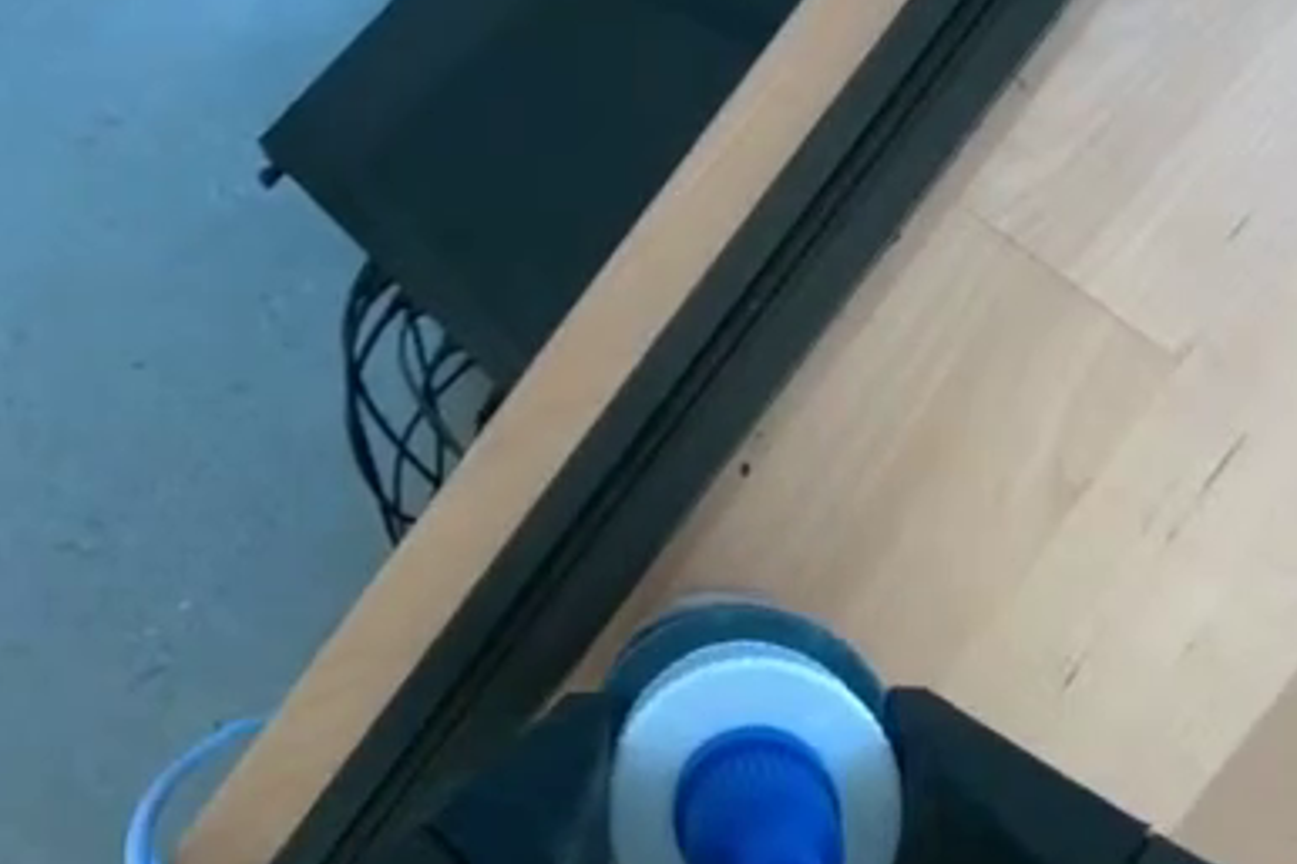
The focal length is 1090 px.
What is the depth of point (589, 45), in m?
0.507
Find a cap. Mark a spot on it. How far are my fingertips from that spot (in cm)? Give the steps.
Where the fingertips would meet: at (743, 747), depth ~ 11.0 cm
Cap: at (754, 784), depth ~ 8.7 cm
Ahead = object depth - fingertip depth = 8.7 - 11.0 = -2.3 cm
Right of the fingertips ~ -0.1 cm
Down from the fingertips ~ -0.1 cm
Straight-line distance = sqrt(ahead**2 + right**2 + down**2) = sqrt((-2.3)**2 + (-0.1)**2 + (-0.1)**2) = 2.3 cm
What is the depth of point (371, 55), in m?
0.555
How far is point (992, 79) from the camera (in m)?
0.183
